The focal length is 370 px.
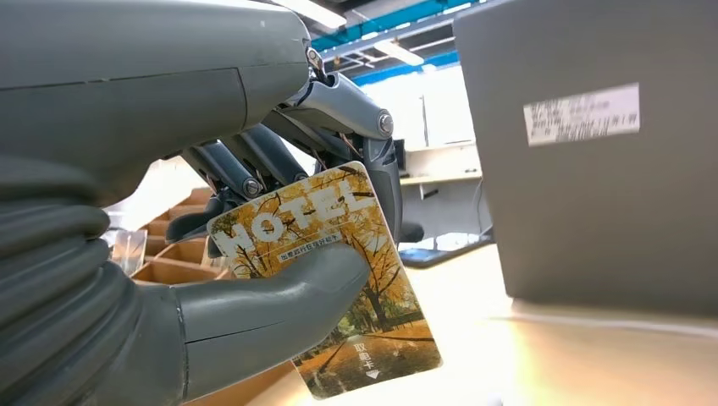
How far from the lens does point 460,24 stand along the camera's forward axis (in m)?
0.246
